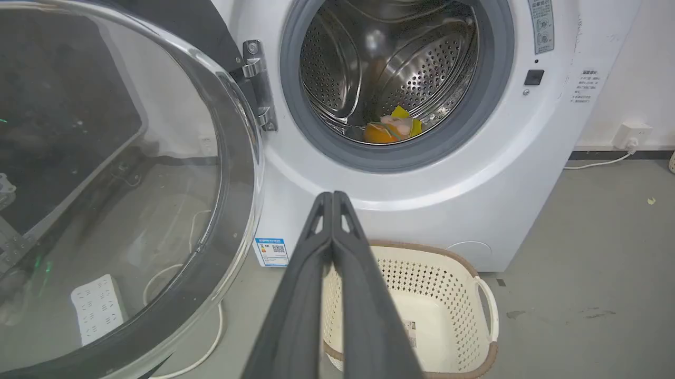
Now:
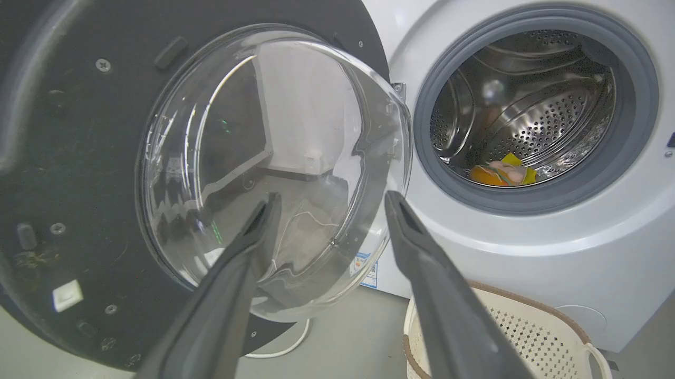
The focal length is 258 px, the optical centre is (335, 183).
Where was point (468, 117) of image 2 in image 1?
[356, 73]
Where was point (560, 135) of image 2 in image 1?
[441, 81]
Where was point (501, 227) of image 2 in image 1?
[391, 184]
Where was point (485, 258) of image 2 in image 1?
[382, 217]
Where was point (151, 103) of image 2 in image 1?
out of view
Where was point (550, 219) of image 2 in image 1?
[432, 170]
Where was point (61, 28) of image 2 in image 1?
out of view
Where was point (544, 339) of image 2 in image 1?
[442, 277]
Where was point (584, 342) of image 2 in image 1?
[473, 276]
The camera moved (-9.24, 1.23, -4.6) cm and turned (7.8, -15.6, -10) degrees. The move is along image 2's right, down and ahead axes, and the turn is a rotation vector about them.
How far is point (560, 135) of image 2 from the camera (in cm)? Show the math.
Match in image 1: (441, 81)
Lens distortion: too large to triangulate
Depth: about 64.0 cm
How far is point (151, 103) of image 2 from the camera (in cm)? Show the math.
Match in image 1: out of view, so can't triangulate
Depth: about 17.8 cm
